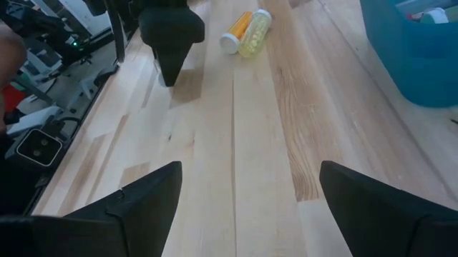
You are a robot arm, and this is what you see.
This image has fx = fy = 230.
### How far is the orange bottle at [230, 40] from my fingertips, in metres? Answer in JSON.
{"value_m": 0.223}

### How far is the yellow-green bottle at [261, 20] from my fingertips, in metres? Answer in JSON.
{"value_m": 0.239}

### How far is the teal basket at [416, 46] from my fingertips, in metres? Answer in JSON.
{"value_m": 0.105}

